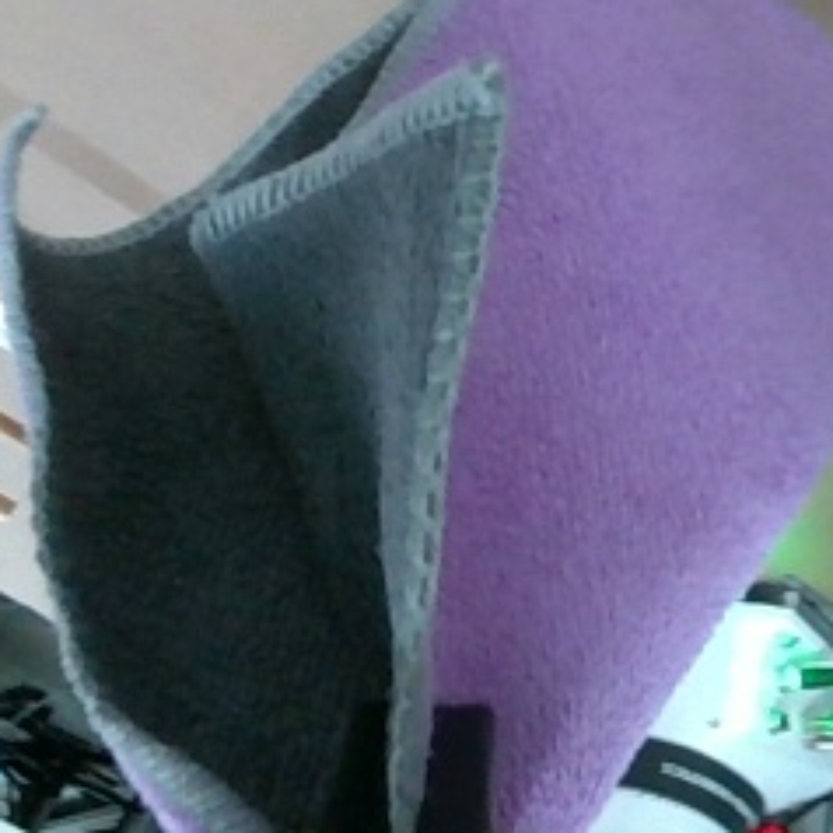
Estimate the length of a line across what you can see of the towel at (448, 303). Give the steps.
True size: about 10.2 cm
Edge pixels: (330, 65), (654, 717)
Size in the image = sqrt((654 - 330)^2 + (717 - 65)^2) = 728 px
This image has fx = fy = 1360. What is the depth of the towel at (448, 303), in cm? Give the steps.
Distance from the camera = focal length * true size / size in the image = 1360 * 10.2 / 728 = 19.1 cm
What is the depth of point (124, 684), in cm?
16.8
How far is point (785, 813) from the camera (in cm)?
87.3
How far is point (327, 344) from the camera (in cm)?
16.5
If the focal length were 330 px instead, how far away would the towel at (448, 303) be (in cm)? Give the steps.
Distance from the camera = focal length * true size / size in the image = 330 * 10.2 / 728 = 4.6 cm
